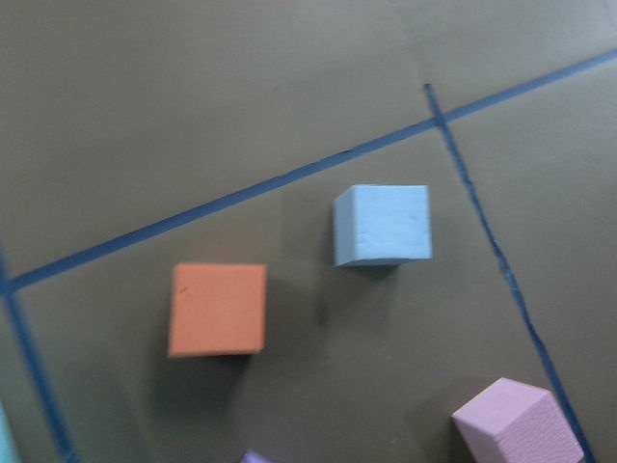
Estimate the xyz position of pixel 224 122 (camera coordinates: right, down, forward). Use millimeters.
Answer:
(-73, -95, 384)

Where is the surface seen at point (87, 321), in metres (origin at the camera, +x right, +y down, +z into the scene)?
(-0.168, 0.066, 0.340)

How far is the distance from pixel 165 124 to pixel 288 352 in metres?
0.215

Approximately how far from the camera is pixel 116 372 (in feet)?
1.112

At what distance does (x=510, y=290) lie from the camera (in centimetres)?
42.4

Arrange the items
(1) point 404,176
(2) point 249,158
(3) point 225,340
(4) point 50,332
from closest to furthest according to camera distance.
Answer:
(3) point 225,340
(4) point 50,332
(2) point 249,158
(1) point 404,176

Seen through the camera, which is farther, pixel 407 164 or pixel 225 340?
pixel 407 164

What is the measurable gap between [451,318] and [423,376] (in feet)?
0.189

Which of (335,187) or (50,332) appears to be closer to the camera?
(50,332)

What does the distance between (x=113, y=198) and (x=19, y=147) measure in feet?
0.260

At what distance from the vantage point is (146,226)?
35.9 centimetres

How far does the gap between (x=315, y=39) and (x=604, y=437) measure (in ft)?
1.526

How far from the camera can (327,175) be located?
398 millimetres

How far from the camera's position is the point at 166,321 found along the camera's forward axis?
1.153 ft

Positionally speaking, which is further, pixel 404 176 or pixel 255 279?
pixel 404 176

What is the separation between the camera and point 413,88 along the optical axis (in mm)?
429

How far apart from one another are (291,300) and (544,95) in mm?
338

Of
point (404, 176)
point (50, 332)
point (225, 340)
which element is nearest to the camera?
point (225, 340)

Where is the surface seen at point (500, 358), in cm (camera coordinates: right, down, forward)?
(17.6, 11.4, 41.2)

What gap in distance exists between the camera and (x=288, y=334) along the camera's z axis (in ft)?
1.219

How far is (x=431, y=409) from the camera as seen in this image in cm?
39.1

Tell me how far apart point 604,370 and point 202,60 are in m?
0.477

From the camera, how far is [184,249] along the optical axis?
36.3 cm
